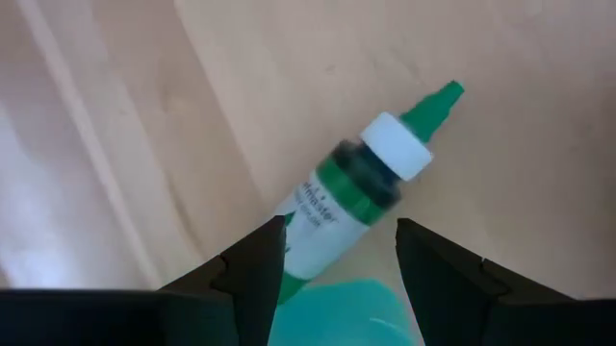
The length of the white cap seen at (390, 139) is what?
Best guess, 2.6 cm.

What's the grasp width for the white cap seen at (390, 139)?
Best guess: 1.4 cm.

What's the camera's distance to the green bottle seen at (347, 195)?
11.5 cm.

